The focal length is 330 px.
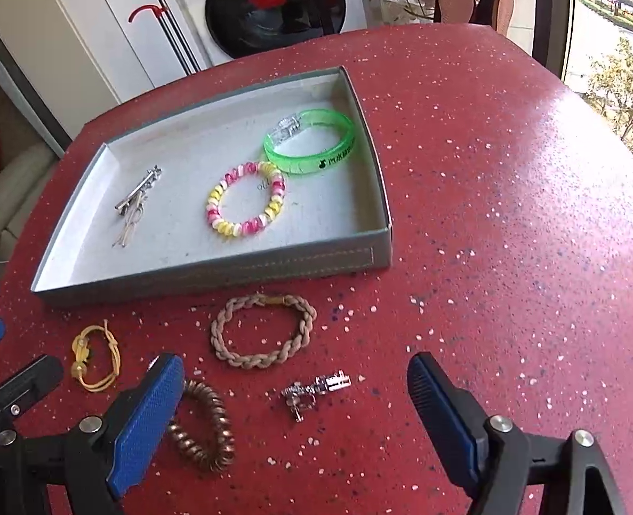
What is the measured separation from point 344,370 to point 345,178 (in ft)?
0.442

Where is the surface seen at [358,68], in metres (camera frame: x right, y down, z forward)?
(0.053, -0.225, 0.344)

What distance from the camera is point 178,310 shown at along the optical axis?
0.205 m

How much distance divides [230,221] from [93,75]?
3.167 ft

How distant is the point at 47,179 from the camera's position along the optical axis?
887 millimetres

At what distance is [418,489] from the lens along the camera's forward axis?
121mm

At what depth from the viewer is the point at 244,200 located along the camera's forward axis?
0.241m

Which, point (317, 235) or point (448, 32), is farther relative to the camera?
point (448, 32)

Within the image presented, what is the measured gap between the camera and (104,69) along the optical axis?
0.751m

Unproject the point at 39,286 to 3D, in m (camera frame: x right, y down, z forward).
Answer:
(-0.240, 0.023, 0.210)

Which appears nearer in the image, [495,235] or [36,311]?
[495,235]

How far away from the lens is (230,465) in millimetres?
144

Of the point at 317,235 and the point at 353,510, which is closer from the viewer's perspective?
the point at 353,510

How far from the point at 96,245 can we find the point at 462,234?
0.309 m

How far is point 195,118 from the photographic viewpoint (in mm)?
312

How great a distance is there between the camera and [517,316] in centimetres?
15.8

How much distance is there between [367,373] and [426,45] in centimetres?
42.0

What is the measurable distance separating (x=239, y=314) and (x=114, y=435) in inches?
5.25

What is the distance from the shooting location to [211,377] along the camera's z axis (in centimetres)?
17.4

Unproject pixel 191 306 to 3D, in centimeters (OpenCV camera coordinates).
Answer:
(-8.3, 3.2, 20.5)

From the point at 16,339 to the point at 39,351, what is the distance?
0.065 meters

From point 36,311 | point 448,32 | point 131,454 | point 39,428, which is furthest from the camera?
point 448,32

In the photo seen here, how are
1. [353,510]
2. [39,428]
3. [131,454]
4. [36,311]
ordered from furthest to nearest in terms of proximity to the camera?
[36,311]
[39,428]
[353,510]
[131,454]
